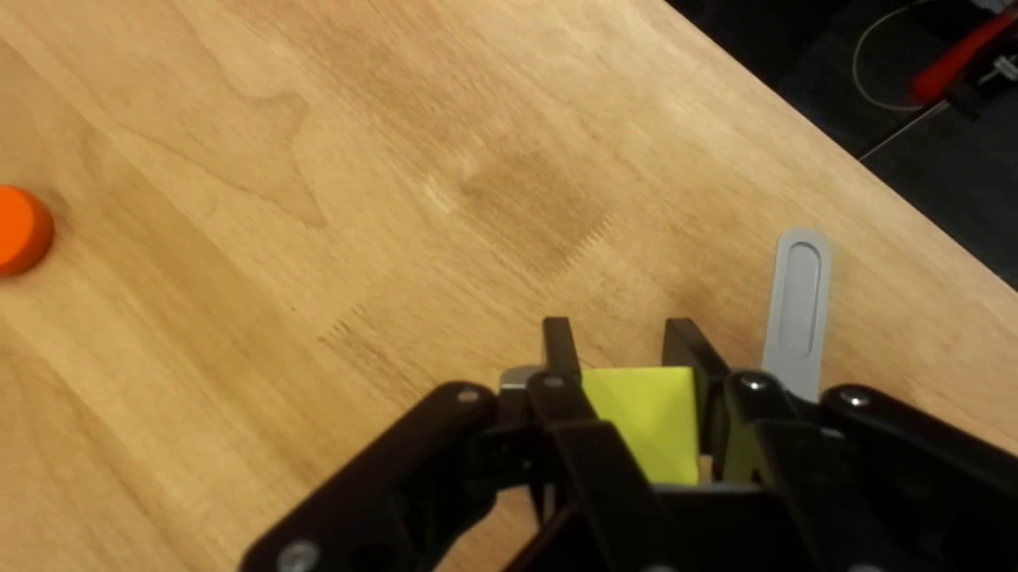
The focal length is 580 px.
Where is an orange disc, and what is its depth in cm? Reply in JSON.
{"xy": [26, 221], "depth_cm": 23.1}
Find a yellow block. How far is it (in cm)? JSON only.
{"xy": [641, 398], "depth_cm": 14.6}
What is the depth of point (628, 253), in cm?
25.2
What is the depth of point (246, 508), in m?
0.223
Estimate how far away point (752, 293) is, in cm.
25.1
